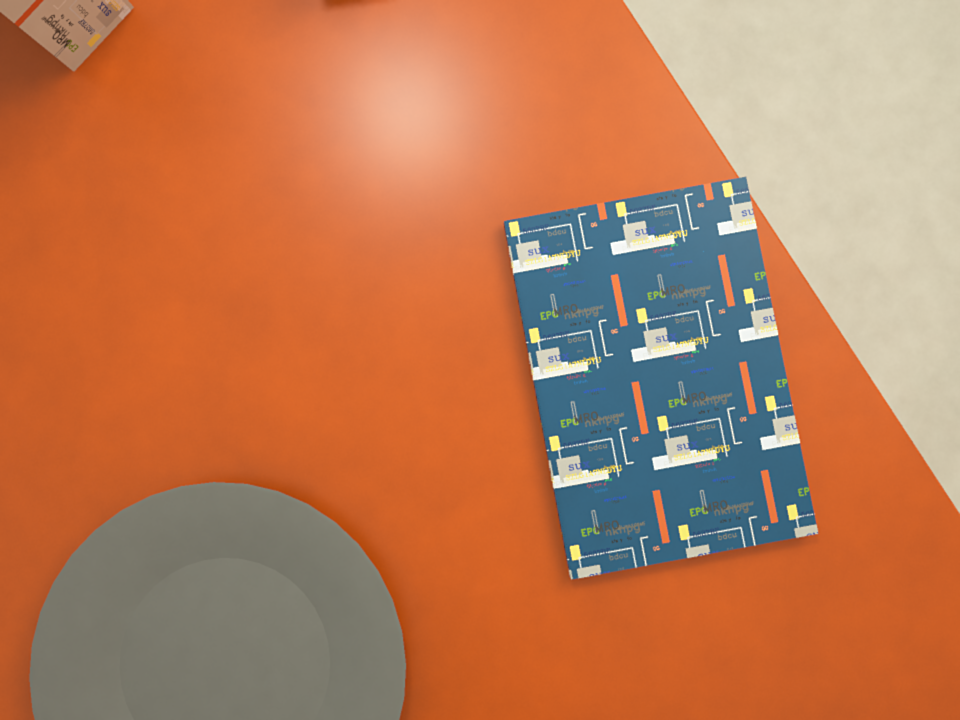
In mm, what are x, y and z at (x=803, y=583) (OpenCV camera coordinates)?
(214, 148, 582)

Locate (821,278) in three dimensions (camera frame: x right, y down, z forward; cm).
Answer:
(52.5, -12.5, 134.9)

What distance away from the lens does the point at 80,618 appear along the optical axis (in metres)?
0.57

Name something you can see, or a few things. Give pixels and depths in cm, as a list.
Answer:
- book (659, 378): 57.7 cm

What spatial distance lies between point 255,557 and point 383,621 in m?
0.10

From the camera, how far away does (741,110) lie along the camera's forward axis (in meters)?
1.36

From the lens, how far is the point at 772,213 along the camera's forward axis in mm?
1354

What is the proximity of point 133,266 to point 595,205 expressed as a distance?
0.31 m

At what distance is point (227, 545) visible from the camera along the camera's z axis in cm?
57.7

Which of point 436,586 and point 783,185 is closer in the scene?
point 436,586

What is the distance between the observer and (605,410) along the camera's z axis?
22.69 inches

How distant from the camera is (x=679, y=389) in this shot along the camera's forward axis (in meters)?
0.58

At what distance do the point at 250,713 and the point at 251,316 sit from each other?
261 mm

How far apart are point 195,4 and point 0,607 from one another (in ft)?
1.40

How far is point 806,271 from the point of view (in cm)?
134.9

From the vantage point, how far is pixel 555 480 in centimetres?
57.4

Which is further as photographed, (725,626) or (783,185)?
(783,185)
